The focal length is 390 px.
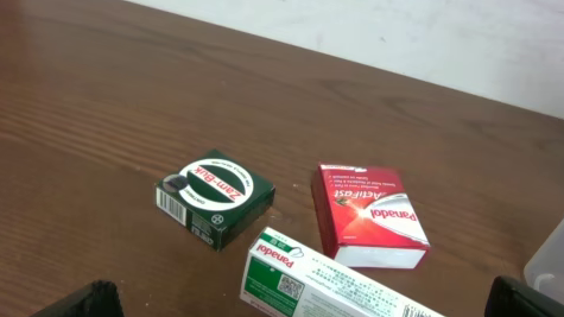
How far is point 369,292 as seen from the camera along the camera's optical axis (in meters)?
0.209

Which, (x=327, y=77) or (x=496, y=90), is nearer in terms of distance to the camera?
(x=327, y=77)

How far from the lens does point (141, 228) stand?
0.280 metres

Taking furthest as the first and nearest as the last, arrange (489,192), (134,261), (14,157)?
(489,192)
(14,157)
(134,261)

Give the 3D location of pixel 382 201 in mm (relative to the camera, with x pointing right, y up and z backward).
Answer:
(80, -34, -301)

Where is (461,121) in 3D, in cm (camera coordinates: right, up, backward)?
(23.5, 4.8, -49.7)

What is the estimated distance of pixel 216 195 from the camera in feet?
0.926

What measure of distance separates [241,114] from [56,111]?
6.96 inches

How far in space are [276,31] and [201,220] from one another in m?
0.398

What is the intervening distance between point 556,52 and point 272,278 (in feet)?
1.727

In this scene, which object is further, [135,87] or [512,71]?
[512,71]

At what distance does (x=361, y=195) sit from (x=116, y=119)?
24.3 centimetres

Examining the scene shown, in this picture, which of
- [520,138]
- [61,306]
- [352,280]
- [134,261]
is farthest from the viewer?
[520,138]

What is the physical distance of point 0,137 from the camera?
33.0cm

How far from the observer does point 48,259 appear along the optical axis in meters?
0.249

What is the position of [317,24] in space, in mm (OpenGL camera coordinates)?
(53, 196, -565)

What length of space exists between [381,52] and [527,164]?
250mm

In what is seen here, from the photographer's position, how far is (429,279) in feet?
0.941

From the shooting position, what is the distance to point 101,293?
0.290ft

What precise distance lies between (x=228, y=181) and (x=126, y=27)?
14.17 inches

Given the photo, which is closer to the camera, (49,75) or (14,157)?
(14,157)

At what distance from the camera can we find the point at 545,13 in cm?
48.8

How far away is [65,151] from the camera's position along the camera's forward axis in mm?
330
